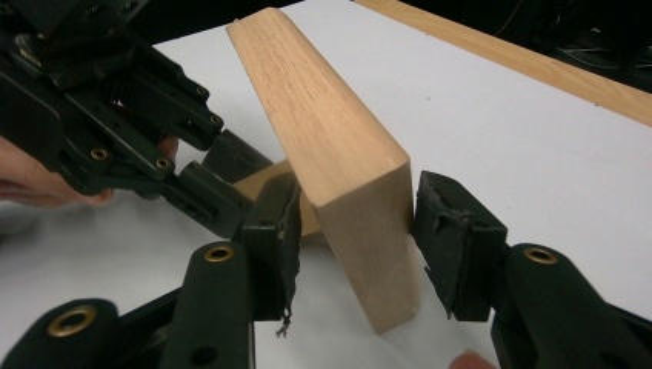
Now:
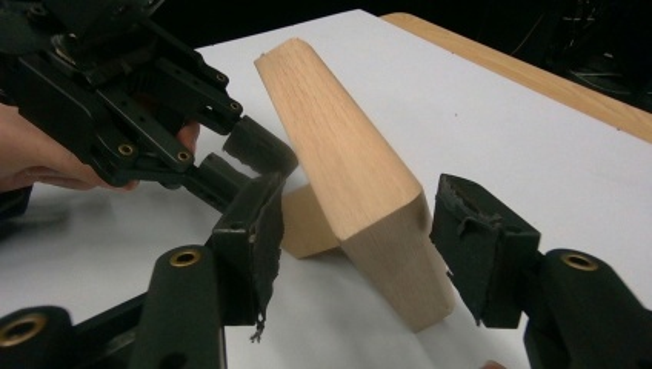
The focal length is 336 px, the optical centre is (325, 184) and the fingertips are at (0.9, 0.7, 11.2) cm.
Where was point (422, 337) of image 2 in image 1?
[388, 336]
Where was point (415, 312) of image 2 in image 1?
[382, 310]
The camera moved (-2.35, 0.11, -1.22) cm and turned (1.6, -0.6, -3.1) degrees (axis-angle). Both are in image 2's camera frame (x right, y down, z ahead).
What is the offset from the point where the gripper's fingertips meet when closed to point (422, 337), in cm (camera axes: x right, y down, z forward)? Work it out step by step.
Match in image 1: (388, 336)
Lens distortion: small
Corrected for the turn = (388, 336) rotated by (-1.6, 0.6, 3.1) degrees = (384, 351)
Shift in x = 384 - 422 = -38 px
Pixels from centre = 384 - 325 = 59 px
Depth = (focal length × move right - pixels from centre × move ahead) / shift = (336 × (-2.35) - 59 × (-1.22)) / (-38) = (-789.6 - (-71.98)) / (-38) = -717.62 / (-38) = 18.9 cm
Right of the camera = (x - centre x) × depth / focal length = (422 - 325) × 18.9 / 336 = 5.5 cm
Down from the camera = (y - centre y) × depth / focal length = (337 - 184) × 18.9 / 336 = 8.6 cm
Offset = (right, down, depth) - fingertips = (5.5, 8.6, 18.9) - (0.9, 0.7, 11.2) = (4.6, 7.9, 7.7) cm
If I closed now, would that point be between the fingertips? no
